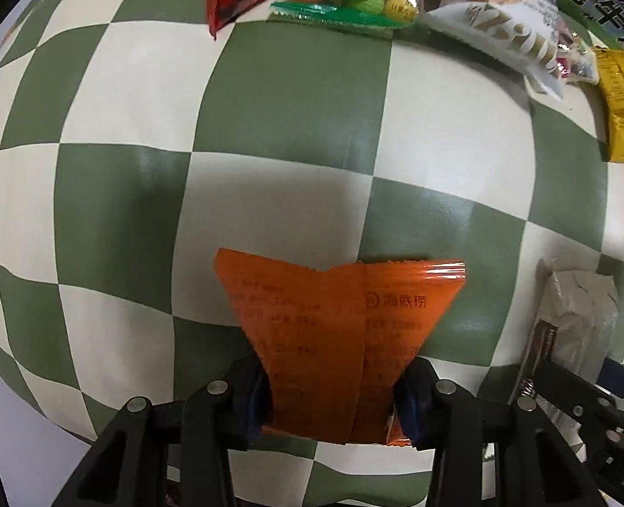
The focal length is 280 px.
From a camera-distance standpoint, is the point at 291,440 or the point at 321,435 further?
the point at 291,440

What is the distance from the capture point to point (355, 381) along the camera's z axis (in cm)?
8.0

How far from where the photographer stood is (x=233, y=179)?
104 mm

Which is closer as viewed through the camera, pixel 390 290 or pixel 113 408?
pixel 390 290

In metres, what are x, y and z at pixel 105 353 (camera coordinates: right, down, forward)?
(-0.106, 0.050, 0.108)

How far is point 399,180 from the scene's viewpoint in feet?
0.34

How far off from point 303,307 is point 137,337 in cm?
8.4

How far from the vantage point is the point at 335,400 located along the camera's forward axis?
0.08 m

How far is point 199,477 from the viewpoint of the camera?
0.04m

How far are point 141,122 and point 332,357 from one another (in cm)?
12.4

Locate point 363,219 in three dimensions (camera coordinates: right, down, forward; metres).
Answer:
(0.020, -0.013, 0.105)

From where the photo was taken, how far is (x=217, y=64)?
97mm

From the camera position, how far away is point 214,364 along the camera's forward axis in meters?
0.11

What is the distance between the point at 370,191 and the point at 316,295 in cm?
4.5

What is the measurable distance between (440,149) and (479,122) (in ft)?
0.09

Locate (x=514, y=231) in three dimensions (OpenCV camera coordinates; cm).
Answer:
(9.3, -1.1, 10.5)

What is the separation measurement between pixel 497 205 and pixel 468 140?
32 millimetres

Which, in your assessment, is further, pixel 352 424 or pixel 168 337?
pixel 168 337

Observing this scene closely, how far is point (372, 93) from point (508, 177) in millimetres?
72

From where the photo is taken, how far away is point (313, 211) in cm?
10.5

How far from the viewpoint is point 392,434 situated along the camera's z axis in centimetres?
8.2
